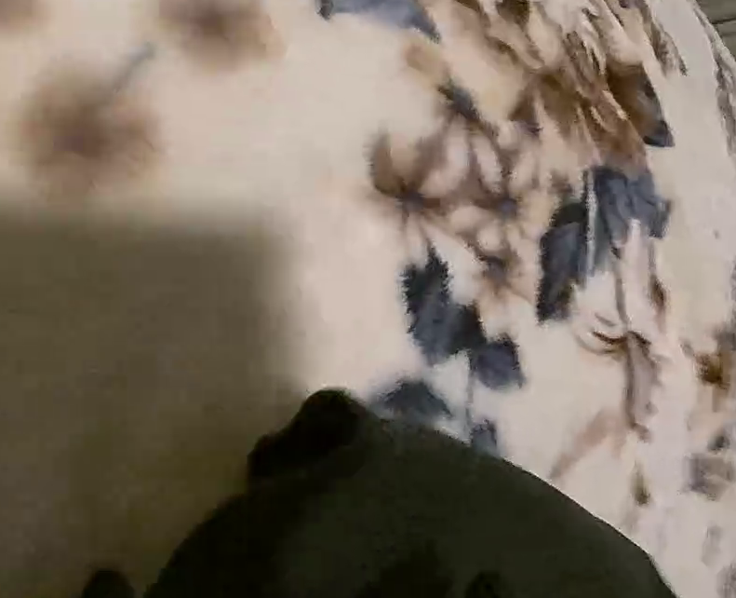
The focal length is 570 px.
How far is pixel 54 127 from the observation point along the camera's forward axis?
0.097m

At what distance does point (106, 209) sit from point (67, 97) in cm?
2.6

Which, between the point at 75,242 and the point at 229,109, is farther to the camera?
the point at 229,109

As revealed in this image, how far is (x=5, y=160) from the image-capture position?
0.090 m

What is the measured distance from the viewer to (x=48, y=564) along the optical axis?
0.281 feet

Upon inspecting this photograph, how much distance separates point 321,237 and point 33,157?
2.66 inches

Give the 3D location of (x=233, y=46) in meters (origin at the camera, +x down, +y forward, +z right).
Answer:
(-0.062, 0.125, -0.030)

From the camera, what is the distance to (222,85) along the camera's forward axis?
0.122 meters

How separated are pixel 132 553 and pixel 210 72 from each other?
10.5 centimetres

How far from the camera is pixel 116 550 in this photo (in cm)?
9.5

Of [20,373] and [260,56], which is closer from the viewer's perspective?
[20,373]

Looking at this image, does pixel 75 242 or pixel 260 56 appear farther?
pixel 260 56

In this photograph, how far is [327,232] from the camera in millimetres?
137

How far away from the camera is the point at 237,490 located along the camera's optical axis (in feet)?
0.374

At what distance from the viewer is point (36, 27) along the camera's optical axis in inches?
3.73

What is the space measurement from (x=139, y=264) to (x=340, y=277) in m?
0.049

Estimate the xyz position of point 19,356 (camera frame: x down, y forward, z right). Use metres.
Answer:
(0.008, 0.089, -0.062)

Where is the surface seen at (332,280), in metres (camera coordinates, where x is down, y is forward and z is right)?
(-0.004, 0.136, -0.008)

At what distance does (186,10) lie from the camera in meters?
0.118

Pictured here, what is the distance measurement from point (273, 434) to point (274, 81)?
8.4cm

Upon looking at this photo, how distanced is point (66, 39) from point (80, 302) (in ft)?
0.187
